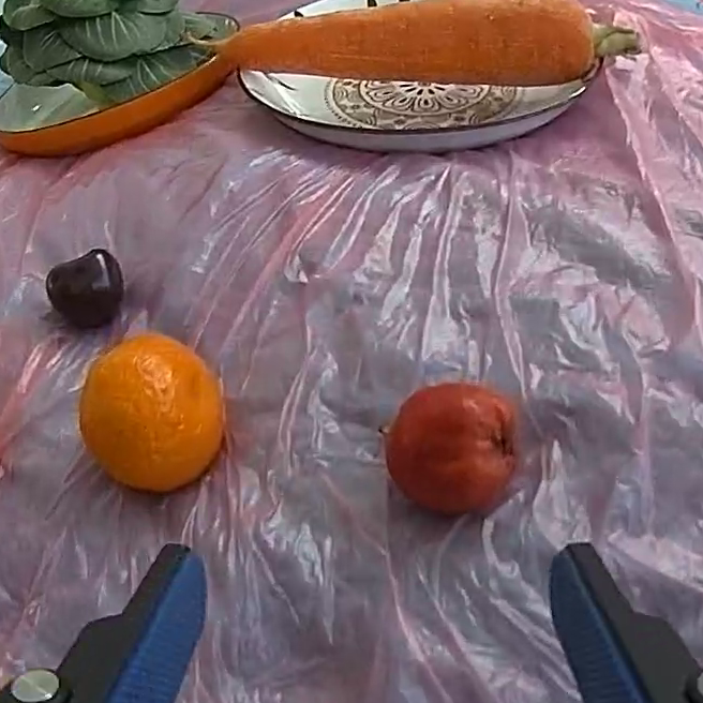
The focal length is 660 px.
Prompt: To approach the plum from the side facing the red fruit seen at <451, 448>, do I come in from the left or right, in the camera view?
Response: Right

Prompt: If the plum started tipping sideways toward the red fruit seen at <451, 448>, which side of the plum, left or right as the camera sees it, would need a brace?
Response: Right

